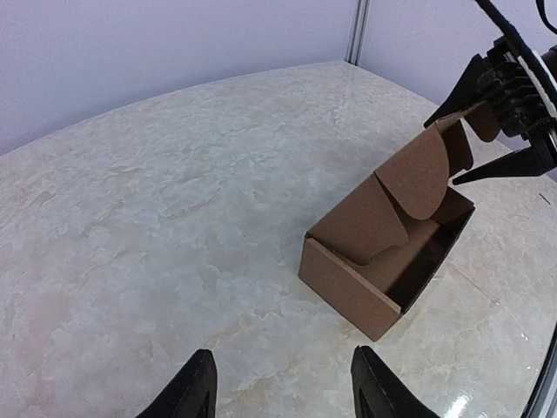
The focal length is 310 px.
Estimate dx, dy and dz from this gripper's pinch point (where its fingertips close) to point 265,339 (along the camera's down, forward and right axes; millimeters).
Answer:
(50, 132, -13)

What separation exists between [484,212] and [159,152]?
1.495 feet

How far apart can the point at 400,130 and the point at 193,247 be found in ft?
1.33

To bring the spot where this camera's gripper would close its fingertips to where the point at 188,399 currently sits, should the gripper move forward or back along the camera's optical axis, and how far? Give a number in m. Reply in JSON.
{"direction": "back", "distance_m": 0.028}

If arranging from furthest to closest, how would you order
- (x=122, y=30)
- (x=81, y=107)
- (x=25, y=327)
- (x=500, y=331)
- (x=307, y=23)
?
(x=307, y=23) > (x=81, y=107) > (x=122, y=30) > (x=500, y=331) > (x=25, y=327)

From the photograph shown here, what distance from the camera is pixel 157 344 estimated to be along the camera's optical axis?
213 mm

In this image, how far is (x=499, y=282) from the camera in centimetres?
27.5

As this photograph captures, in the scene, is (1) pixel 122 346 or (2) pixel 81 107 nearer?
(1) pixel 122 346

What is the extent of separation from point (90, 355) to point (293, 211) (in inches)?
9.63

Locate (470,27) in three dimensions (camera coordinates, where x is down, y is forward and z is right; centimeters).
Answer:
(-42.0, 52.7, 44.1)

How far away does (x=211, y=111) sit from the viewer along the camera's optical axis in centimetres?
49.0

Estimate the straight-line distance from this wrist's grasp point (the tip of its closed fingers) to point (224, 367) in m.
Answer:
0.14

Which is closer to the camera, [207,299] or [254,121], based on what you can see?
[207,299]

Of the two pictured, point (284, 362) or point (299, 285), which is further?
point (299, 285)

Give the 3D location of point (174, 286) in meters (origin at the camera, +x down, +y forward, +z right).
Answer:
(0.068, 0.253, -0.092)

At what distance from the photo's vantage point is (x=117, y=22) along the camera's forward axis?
408 mm

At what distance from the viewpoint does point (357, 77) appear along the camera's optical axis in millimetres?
691

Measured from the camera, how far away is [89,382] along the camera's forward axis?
0.18 metres

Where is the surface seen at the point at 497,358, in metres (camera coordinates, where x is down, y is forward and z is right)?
(0.137, 0.211, 0.202)

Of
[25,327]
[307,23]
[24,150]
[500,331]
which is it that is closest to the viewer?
[25,327]

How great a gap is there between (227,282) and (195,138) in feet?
0.82

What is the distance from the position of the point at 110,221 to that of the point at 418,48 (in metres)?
0.78

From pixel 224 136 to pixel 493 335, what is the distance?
0.42 meters

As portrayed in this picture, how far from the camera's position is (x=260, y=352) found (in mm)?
218

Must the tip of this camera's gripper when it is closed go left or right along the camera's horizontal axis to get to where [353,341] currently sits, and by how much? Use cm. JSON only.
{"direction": "right", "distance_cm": 5.9}

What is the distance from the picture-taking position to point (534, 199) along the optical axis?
0.40 metres

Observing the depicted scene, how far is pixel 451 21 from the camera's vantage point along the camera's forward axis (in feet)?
1.83
